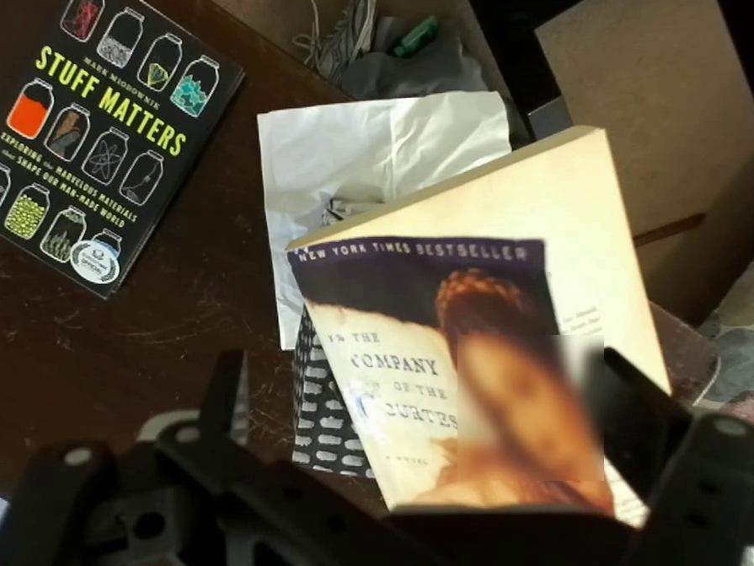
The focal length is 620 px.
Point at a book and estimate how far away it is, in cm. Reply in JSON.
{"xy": [125, 89], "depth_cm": 48.9}
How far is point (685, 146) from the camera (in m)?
1.310
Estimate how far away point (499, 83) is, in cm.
120.8
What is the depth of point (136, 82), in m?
0.487
